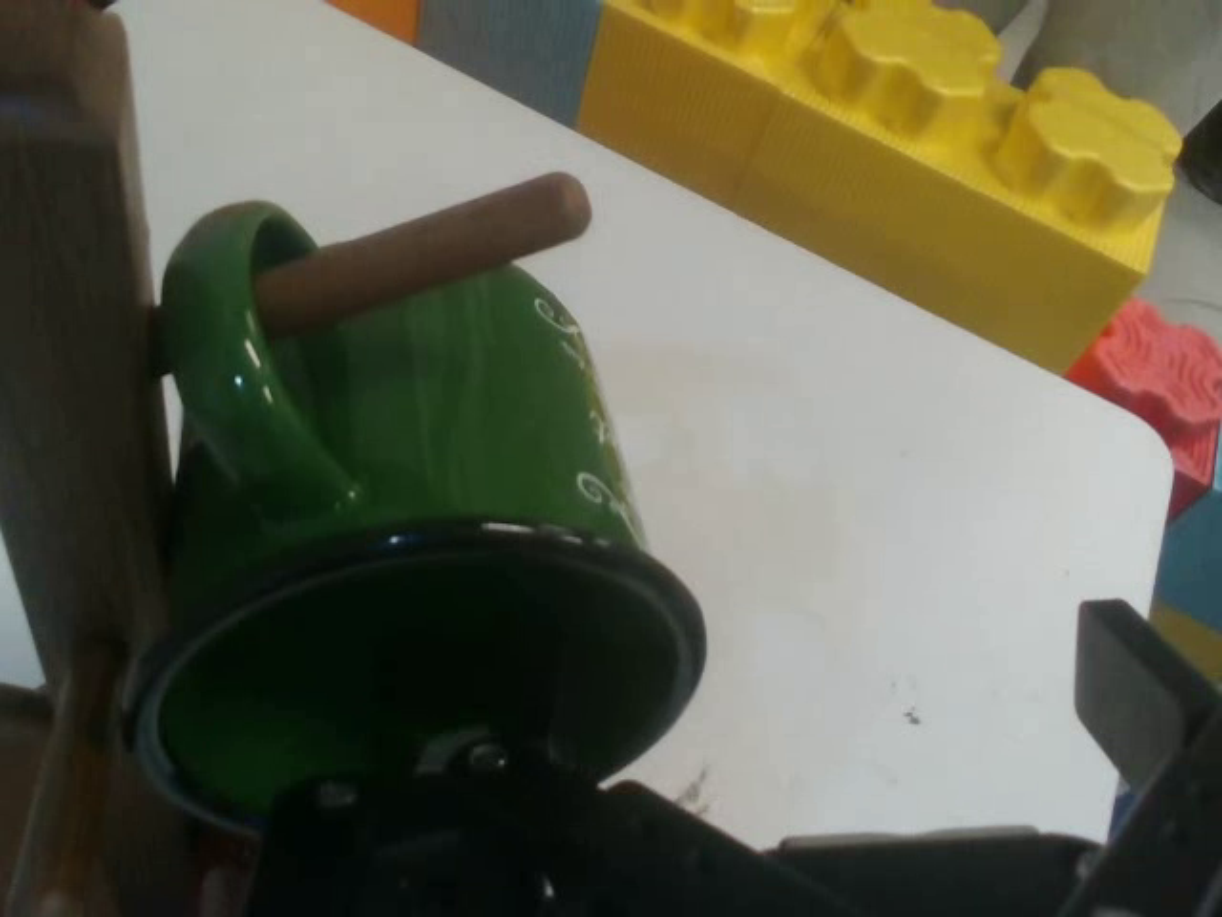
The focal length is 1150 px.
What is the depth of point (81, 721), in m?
0.185
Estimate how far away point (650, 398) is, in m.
0.530
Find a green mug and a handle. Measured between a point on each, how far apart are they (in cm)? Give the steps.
Green mug: pixel (434, 440), depth ≈ 17.2 cm
Handle: pixel (239, 405), depth ≈ 15.2 cm
Gap across the image ≈ 2.3 cm
Depth gap = 17.2 - 15.2 = 2.0 cm
Straight-line distance = √(gap across the image² + depth gap²) = √(2.3² + 2.0²) = 3.0 cm
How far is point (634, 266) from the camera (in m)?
0.577
